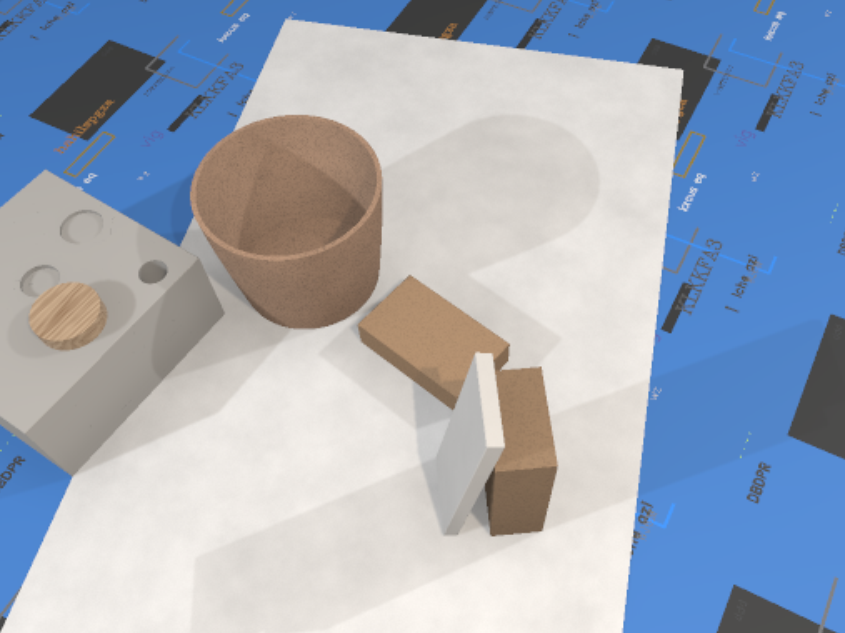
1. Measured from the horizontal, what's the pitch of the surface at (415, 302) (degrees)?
0
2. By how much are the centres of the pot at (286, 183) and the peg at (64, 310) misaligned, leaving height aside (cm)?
17
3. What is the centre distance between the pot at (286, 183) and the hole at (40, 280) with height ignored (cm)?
19
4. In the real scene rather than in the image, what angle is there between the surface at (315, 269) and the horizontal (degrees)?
85
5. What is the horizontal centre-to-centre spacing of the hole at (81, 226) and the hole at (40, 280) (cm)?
5
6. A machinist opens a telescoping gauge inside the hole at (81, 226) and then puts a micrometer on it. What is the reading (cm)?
3
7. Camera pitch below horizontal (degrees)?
57
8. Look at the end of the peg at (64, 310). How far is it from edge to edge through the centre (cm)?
5
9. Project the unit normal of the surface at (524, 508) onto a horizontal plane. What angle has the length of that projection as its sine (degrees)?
90
